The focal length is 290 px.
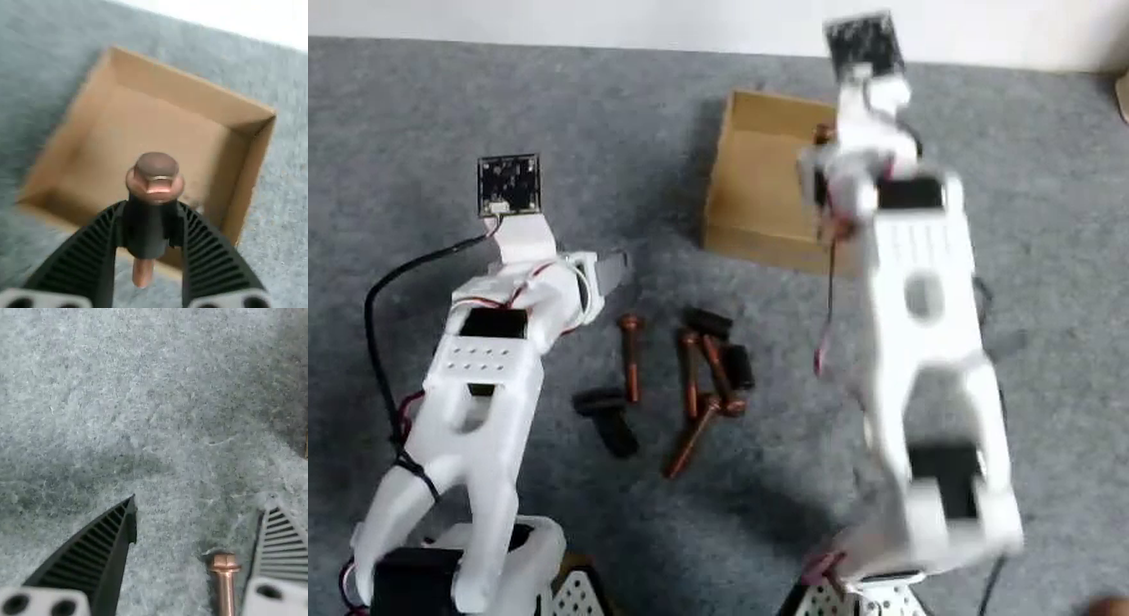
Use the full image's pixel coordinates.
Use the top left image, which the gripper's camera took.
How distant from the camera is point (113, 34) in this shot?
0.327 m

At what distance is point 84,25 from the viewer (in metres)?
0.328

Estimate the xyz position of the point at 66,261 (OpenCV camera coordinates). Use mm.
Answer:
(-26, 32, 87)

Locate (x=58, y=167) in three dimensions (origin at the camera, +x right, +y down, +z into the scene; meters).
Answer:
(-0.081, 0.012, 0.249)

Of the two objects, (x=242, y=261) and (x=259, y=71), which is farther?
(x=259, y=71)

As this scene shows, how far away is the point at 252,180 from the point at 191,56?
0.536ft

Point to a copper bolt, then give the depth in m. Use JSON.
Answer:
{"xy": [152, 176], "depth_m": 0.097}

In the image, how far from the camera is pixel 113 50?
0.849 feet

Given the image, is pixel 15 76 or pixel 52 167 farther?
pixel 15 76

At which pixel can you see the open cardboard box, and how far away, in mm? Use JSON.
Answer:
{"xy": [222, 122], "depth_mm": 286}

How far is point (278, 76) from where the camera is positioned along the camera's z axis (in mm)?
323

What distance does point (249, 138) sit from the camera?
0.944 feet

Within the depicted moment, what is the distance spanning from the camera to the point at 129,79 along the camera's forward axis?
28.5cm

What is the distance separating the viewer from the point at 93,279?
8.3 cm

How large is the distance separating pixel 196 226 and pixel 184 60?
25.2 centimetres

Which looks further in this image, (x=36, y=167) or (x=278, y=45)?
(x=278, y=45)

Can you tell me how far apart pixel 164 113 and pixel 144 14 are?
0.434 ft

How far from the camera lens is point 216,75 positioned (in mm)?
317
